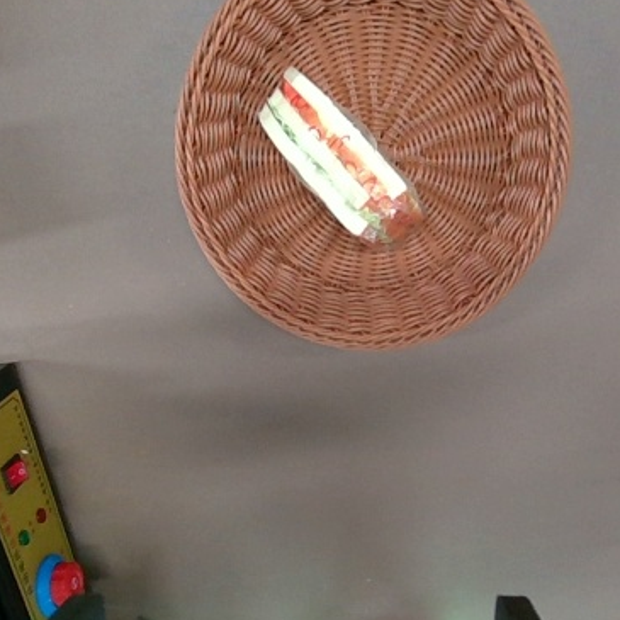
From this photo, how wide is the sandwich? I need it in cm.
Around 5.1 centimeters.

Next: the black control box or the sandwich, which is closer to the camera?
The sandwich.

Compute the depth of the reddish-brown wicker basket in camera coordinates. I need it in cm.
Around 54.4 centimeters.

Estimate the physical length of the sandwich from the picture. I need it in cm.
Around 15.1 centimeters.

